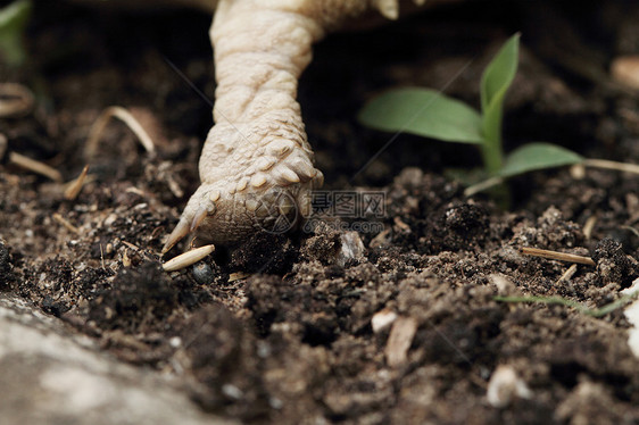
Query: What's the camera's distance to the green leaf at pixel x=495, y=100? Measure in metres.
Result: 0.164 meters
Query: the depth at the green seedling at pixel x=467, y=118? Measure in metres.
Result: 0.174 meters
Query: Which is further off, the point at x=334, y=290 or the point at x=263, y=28?
Result: the point at x=263, y=28
Query: What is the distance between the small twig at pixel x=557, y=256 and the green leaf at pixel x=495, y=100, measured point to point? Measure in metres.
Result: 0.035 meters
Query: Does the small twig at pixel x=557, y=256 lie beyond 0.07 meters of the camera? Return a boolean.
Result: true
